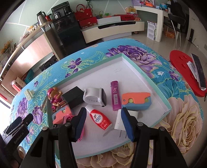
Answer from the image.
1. Depth reading at the white watch seen at x=95, y=97, in centimetres? Return JSON.
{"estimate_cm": 15.5}
2. If I drew a straight line from the pink toy dog seen at x=54, y=97 to the orange-and-blue toy seen at x=136, y=101, how long would it be, in centimetres? Return JSON.
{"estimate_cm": 22.9}
3. Looking at this photo, what's the depth of the tray seen at x=134, y=80, in centimetres? Return JSON.
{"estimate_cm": 21.5}
